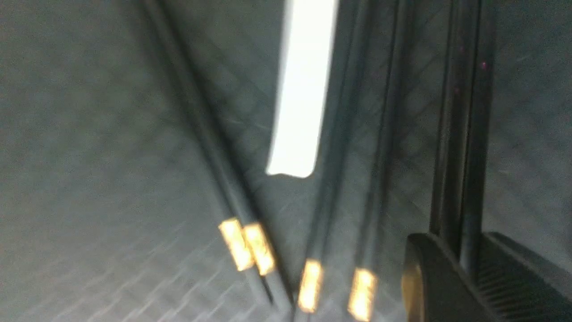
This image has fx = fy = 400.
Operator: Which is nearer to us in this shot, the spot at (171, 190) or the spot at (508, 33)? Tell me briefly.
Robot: The spot at (508, 33), by the look of it.
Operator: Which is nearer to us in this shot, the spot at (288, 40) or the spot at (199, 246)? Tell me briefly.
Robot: The spot at (288, 40), by the look of it.
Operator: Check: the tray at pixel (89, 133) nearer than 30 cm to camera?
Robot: yes
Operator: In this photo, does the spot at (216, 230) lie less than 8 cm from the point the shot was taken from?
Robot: no
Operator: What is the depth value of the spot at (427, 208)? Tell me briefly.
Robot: Approximately 16.6 cm.
